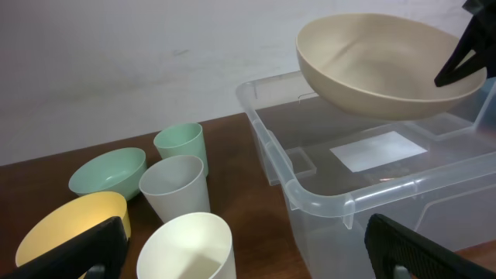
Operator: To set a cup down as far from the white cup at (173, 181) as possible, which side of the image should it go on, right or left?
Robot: right
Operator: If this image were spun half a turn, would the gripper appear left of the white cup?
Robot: yes
